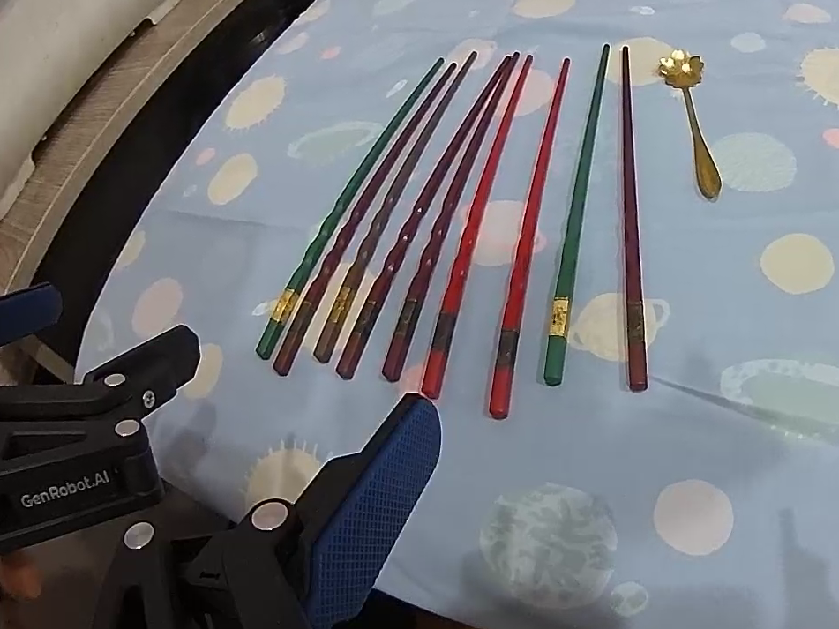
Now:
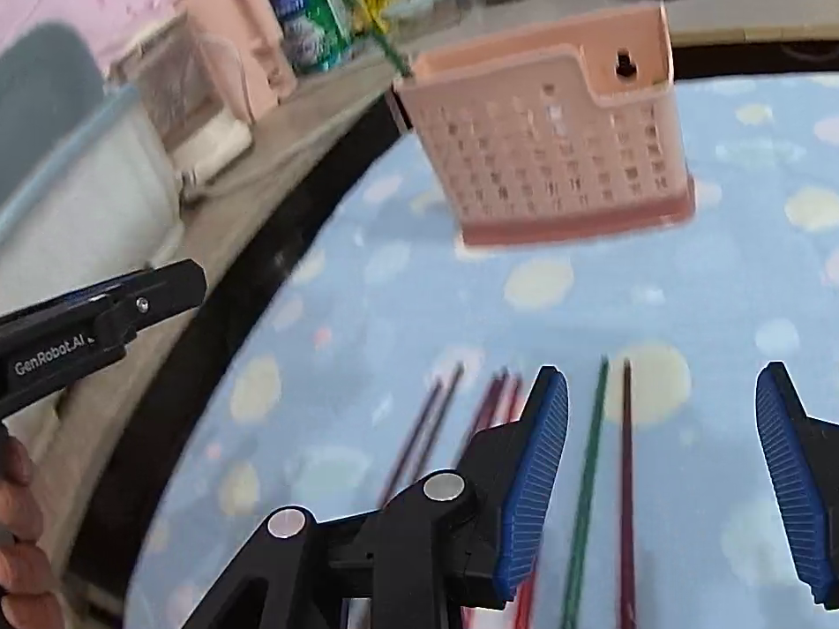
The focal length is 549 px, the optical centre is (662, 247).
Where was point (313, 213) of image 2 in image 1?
out of view
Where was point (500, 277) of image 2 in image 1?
[508, 1]
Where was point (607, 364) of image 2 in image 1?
[608, 48]
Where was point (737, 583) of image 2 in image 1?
[724, 188]
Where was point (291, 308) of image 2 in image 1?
[295, 40]
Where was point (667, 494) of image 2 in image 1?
[661, 127]
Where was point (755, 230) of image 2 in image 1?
out of view
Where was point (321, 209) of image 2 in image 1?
out of view
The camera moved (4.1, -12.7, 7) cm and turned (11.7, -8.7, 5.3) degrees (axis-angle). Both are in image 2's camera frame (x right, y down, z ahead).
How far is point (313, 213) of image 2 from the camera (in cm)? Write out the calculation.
Match in image 1: out of view, so can't triangulate
Depth by eye ≈ 64.0 cm
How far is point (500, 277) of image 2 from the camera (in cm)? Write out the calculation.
Match in image 1: (508, 1)
Lens distortion: too large to triangulate
Depth by eye ≈ 38.5 cm
